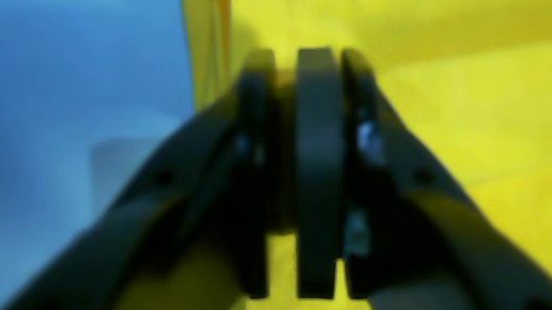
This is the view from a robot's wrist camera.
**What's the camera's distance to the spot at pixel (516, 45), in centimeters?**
16.0 cm

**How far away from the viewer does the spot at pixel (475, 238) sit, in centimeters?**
7.3 cm

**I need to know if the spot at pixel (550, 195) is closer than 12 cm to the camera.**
no

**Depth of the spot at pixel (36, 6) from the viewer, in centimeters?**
17.9 cm

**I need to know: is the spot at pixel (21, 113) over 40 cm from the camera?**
no

